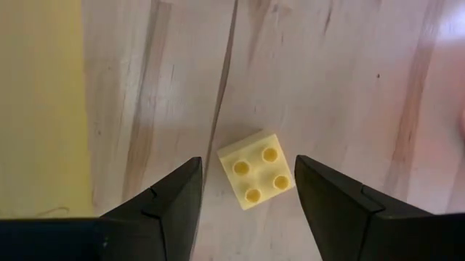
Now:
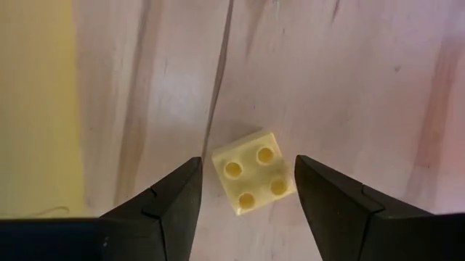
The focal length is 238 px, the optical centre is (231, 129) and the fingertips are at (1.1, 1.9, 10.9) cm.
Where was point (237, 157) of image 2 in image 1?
[245, 156]
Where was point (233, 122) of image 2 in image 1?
[236, 123]
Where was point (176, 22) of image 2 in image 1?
[184, 29]
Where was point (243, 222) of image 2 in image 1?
[246, 216]
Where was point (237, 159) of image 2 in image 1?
[245, 158]
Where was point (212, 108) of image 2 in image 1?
[217, 110]
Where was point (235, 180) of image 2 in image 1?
[242, 178]
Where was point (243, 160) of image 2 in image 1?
[250, 159]
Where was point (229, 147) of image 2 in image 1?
[236, 147]
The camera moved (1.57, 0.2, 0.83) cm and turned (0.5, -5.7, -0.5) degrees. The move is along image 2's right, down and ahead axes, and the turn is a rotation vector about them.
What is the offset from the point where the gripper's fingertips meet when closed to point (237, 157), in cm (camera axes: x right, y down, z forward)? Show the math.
Match in image 1: (245, 156)
Lens distortion: small
Without the rotation = (245, 156) rotated by (-0.5, 5.7, 0.5) degrees = (269, 159)
Disparity in x = 269 - 237 = 32 px
Pixels from centre = 269 - 231 = 38 px
Depth = (focal length * move right - pixels from centre * move ahead) / disparity = (238 * 1.57 - 38 * 0.83) / 32 = (373.66 - 31.54) / 32 = 342.12 / 32 = 10.7 cm
Right of the camera = (x - centre x) * depth / focal length = (237 - 231) * 10.7 / 238 = 0.3 cm
Down from the camera = (y - centre y) * depth / focal length = (157 - 129) * 10.7 / 238 = 1.3 cm
From the fingertips = (right, down, depth) - fingertips = (0.3, 1.3, 10.7) - (1.1, 1.9, 10.9) = (-0.8, -0.6, -0.2) cm
Would the fingertips close on that exact spot? yes
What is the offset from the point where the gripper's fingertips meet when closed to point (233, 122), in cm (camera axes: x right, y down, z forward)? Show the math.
Match in image 1: (236, 123)
Lens distortion: small
Without the rotation = (236, 123) rotated by (-0.5, 5.7, 0.5) degrees = (260, 125)
Disparity in x = 260 - 233 = 27 px
Pixels from centre = 260 - 231 = 29 px
Depth = (focal length * move right - pixels from centre * move ahead) / disparity = (238 * 1.57 - 29 * 0.83) / 27 = (373.66 - 24.07) / 27 = 349.59 / 27 = 12.9 cm
Right of the camera = (x - centre x) * depth / focal length = (233 - 231) * 12.9 / 238 = 0.1 cm
Down from the camera = (y - centre y) * depth / focal length = (122 - 129) * 12.9 / 238 = -0.4 cm
From the fingertips = (right, down, depth) - fingertips = (0.1, -0.4, 12.9) - (1.1, 1.9, 10.9) = (-1.0, -2.3, 2.0) cm
Would the fingertips close on that exact spot? no
